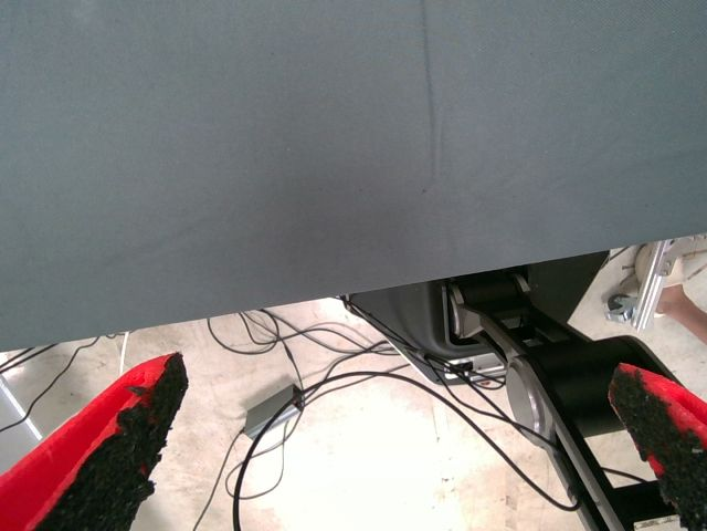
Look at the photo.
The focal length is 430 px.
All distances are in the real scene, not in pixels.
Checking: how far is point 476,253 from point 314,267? Roughly 11.3 cm.
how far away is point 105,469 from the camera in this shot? Roughly 6.8 cm.
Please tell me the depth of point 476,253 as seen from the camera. Roughly 30.1 cm.
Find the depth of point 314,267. Roughly 29.2 cm.
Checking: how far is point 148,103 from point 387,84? Roughly 13.2 cm.
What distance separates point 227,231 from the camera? Roughly 27.4 cm.
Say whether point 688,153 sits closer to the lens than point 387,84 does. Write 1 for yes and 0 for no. 0
